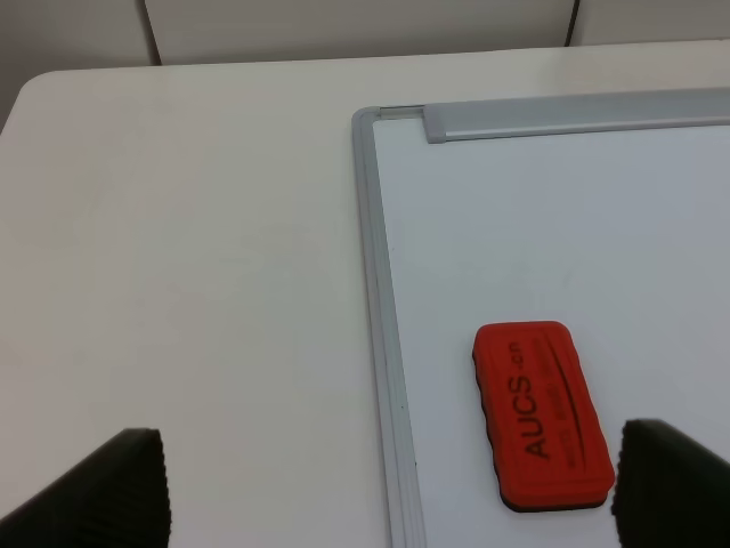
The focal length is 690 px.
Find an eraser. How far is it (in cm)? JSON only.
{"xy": [553, 465], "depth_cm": 35.0}
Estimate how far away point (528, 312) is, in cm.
43.9
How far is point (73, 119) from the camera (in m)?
0.574
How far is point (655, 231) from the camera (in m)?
0.484
